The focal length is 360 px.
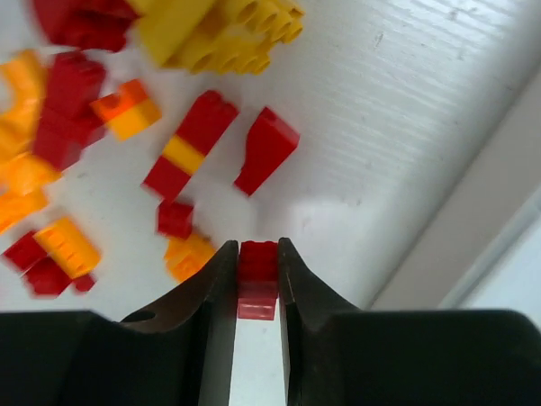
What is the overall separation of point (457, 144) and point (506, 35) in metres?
0.041

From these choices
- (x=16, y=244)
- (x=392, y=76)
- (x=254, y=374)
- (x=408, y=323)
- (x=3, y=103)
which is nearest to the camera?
(x=408, y=323)

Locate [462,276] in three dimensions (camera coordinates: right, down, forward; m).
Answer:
(0.067, 0.026, 0.123)

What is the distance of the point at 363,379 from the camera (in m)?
0.030

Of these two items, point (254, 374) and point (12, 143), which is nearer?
point (254, 374)

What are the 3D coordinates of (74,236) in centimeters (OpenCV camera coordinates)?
(-10.6, 1.8, 19.1)

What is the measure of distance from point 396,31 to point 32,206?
0.621 ft

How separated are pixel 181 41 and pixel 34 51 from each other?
107 mm

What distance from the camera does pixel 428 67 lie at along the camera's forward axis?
0.131 m

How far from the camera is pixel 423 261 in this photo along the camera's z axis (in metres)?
0.152

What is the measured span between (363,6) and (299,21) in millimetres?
24

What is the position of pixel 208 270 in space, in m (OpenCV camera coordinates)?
(-0.019, 0.020, 0.107)

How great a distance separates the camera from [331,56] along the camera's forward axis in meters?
0.134

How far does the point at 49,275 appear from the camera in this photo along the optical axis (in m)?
0.198

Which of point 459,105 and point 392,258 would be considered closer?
point 459,105

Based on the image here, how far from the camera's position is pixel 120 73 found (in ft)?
0.485

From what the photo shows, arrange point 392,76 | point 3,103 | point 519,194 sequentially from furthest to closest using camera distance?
point 3,103, point 392,76, point 519,194

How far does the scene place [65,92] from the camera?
141 millimetres

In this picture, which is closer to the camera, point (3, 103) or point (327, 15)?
point (327, 15)

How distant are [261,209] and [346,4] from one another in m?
0.093

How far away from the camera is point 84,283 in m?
0.209

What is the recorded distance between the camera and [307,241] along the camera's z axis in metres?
0.177
